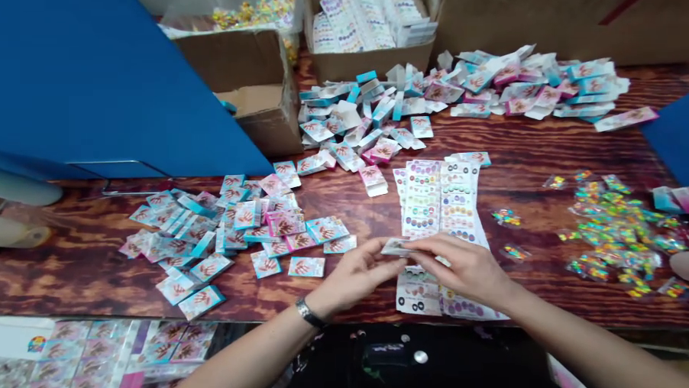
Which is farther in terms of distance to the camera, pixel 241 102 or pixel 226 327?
pixel 241 102

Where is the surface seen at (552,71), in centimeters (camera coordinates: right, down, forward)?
(45.4, -35.2, 53.4)

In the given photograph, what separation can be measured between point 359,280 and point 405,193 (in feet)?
0.919

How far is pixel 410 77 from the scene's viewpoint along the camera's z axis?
1.794 feet

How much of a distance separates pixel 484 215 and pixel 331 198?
30.2 centimetres

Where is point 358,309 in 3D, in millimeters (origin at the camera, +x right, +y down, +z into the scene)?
(23, 256, 375)

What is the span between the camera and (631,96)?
1.910ft

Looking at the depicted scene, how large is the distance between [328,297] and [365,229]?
0.726 feet

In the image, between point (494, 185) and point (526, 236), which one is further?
point (494, 185)

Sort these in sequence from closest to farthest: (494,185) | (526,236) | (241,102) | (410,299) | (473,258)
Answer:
(473,258) → (410,299) → (526,236) → (494,185) → (241,102)

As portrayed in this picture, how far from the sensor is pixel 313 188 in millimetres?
506

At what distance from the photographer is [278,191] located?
0.475 meters

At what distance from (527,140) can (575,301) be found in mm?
439

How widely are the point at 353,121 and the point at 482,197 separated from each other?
334mm

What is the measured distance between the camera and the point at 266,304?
0.393m

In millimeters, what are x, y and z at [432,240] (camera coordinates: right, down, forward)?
(103, 72, 269)

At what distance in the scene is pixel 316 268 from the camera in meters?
0.402

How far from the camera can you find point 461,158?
50.2cm

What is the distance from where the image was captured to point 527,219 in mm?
431

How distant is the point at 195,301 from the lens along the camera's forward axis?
39.1cm

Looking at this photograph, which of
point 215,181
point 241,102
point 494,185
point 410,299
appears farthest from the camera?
point 241,102

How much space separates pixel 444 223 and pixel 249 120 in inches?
17.17

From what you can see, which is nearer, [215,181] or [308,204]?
[308,204]
